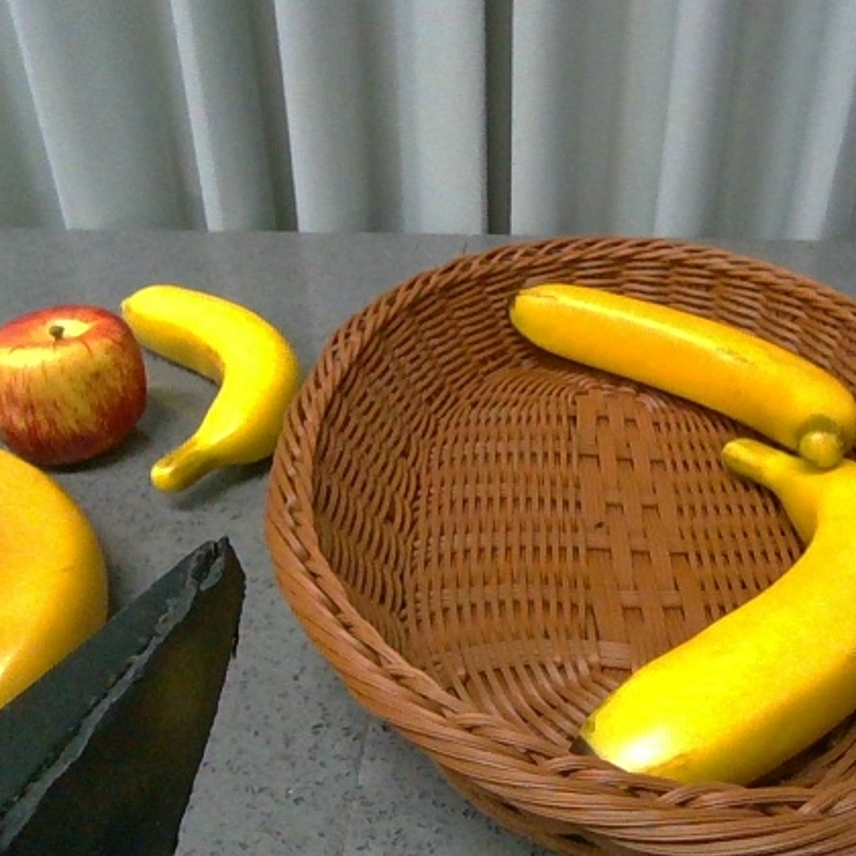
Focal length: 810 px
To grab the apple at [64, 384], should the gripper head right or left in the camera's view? Left.
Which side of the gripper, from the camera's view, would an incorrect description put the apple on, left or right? Right.
